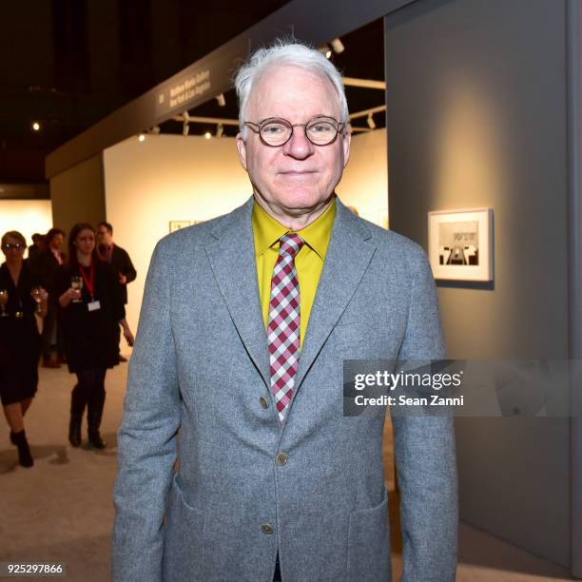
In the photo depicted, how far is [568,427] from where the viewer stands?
363cm

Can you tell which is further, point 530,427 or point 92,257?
point 92,257

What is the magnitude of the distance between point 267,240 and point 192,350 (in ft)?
1.05

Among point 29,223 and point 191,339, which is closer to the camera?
point 191,339

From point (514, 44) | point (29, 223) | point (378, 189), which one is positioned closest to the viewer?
point (514, 44)

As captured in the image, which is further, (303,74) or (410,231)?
(410,231)

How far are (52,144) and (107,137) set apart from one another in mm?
9200

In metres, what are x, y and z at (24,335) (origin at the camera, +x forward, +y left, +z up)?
(5.54, 2.26, -0.37)

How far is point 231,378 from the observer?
1442 mm

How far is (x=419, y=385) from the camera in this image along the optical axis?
150 cm

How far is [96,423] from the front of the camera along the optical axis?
618cm

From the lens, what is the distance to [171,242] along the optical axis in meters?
1.59

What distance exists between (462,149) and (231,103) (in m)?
10.9

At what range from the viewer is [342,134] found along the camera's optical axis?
152 centimetres

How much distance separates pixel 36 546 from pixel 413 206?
3.37m

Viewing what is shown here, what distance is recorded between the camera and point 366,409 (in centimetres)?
148

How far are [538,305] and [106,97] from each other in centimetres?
1515

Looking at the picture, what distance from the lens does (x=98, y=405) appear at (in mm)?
6180

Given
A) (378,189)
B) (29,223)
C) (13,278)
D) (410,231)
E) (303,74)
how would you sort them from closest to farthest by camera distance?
(303,74)
(410,231)
(13,278)
(378,189)
(29,223)

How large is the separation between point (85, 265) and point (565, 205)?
419 cm

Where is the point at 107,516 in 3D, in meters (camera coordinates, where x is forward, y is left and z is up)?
(4.63, 1.30, -1.60)

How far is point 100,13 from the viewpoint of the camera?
48.8 feet

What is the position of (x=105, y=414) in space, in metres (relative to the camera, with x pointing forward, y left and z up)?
(7.48, 2.12, -1.41)
